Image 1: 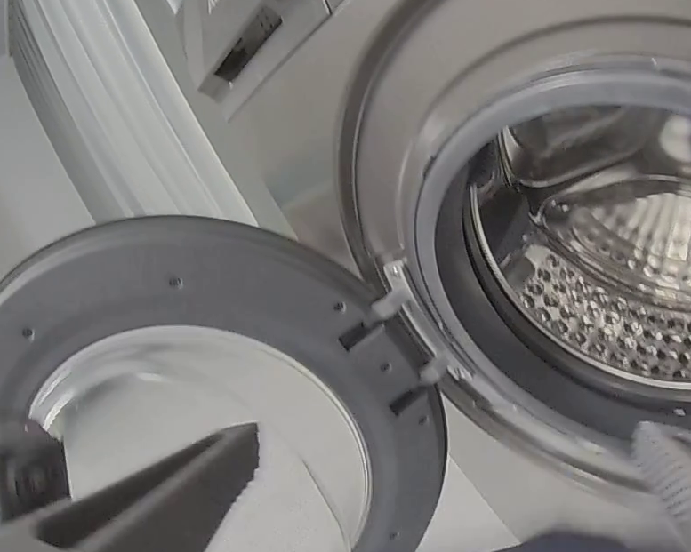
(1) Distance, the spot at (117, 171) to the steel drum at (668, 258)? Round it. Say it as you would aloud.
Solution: ninety-six inches
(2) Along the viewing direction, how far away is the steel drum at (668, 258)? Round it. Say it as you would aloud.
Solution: nineteen inches
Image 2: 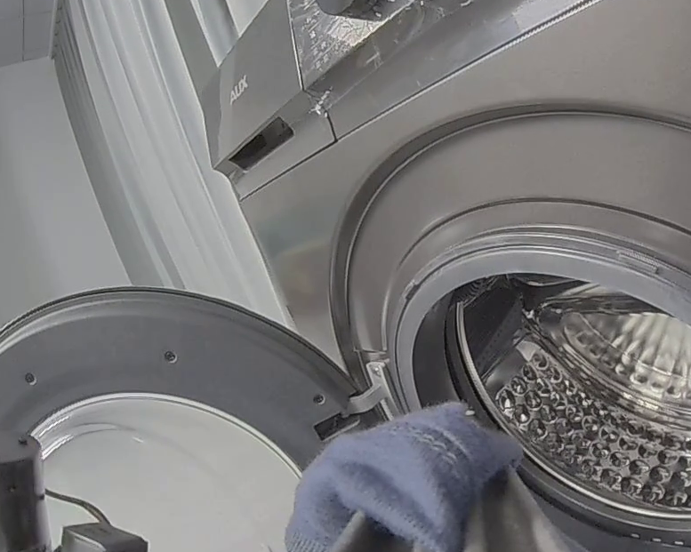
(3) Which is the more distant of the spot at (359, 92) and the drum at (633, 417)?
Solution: the drum at (633, 417)
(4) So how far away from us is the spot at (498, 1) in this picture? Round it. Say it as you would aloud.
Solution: seven inches
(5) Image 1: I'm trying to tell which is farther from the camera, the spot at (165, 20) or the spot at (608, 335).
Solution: the spot at (165, 20)
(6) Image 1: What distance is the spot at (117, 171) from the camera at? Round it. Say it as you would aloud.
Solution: eighty-nine inches
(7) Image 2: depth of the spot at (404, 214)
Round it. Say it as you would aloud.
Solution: twelve inches
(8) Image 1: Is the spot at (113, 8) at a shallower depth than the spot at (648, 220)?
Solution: nope
